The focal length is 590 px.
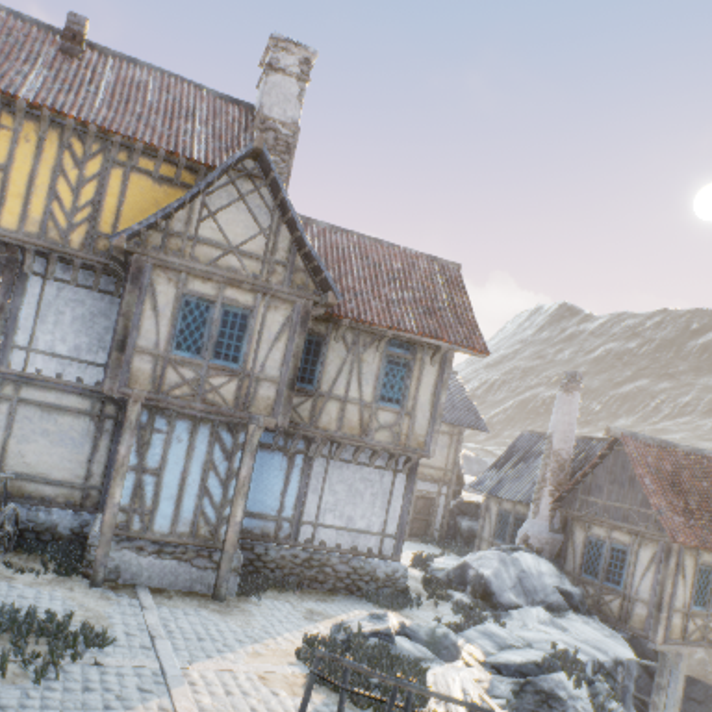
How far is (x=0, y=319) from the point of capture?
43.9 ft

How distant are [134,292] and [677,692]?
19141 millimetres

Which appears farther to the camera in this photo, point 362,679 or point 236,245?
point 236,245

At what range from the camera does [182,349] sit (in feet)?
41.7

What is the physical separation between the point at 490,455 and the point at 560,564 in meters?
57.7

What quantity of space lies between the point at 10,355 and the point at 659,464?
19261mm

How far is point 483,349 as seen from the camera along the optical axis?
647 inches

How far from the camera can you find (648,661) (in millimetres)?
22035

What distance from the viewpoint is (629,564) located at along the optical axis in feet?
61.8

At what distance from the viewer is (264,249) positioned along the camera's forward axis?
1360cm

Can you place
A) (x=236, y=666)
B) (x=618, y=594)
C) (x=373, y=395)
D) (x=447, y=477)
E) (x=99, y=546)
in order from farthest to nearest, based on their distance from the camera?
1. (x=447, y=477)
2. (x=618, y=594)
3. (x=373, y=395)
4. (x=99, y=546)
5. (x=236, y=666)

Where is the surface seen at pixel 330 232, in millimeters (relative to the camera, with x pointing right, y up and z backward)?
(-816, 3497, -17439)

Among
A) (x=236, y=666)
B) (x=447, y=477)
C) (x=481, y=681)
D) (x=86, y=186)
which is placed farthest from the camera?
(x=447, y=477)

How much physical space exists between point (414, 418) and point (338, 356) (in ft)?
8.81

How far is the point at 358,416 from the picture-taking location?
1542cm

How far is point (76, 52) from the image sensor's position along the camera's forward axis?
49.6 feet

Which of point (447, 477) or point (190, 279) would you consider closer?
point (190, 279)

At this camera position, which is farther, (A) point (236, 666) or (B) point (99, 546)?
(B) point (99, 546)

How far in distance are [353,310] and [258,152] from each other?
4.38 m

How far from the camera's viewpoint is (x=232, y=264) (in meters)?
13.3

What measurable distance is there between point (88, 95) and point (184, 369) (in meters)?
7.22

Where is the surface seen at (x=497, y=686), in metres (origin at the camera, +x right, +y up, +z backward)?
(2.45, -5.83, -10.28)

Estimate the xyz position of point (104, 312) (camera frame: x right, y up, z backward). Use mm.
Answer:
(-6273, 1067, -14274)
